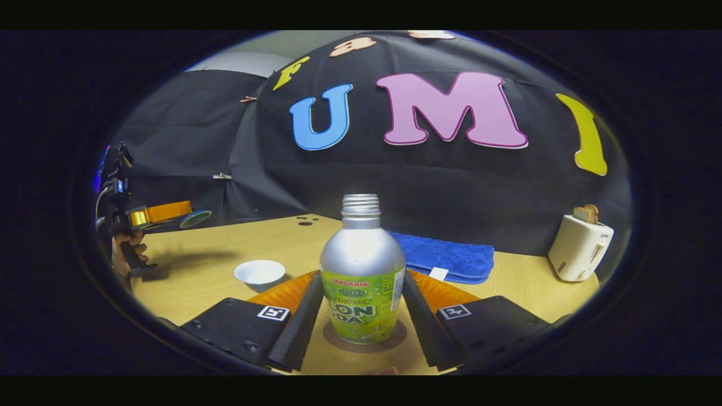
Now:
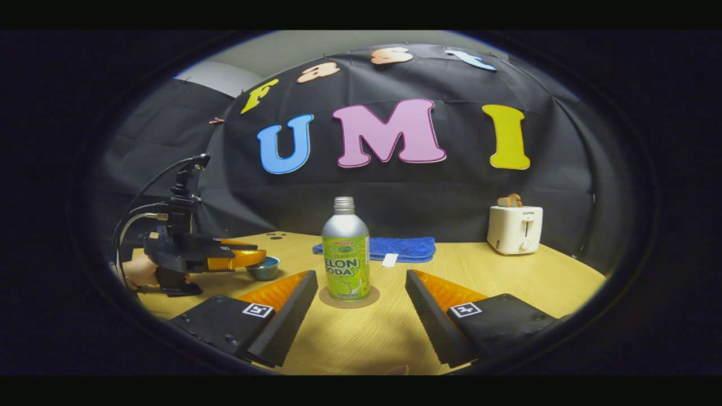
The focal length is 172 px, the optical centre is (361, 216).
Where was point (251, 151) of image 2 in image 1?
[284, 126]
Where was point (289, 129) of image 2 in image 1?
[324, 100]
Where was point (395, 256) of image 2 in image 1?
[444, 272]
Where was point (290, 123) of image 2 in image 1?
[325, 94]
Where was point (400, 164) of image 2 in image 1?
[468, 146]
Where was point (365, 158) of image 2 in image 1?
[421, 134]
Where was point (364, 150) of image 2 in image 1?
[420, 125]
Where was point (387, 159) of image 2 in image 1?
[450, 138]
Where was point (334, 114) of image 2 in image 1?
[378, 82]
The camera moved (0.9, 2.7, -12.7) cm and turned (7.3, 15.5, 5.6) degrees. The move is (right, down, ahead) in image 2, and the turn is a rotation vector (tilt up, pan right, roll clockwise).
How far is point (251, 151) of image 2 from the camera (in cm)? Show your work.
Match in image 1: (284, 126)
Lens distortion: too large to triangulate
Estimated depth ≈ 61.6 cm
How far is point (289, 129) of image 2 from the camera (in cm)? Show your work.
Match in image 1: (324, 100)
Lens distortion: too large to triangulate
Estimated depth ≈ 59.6 cm
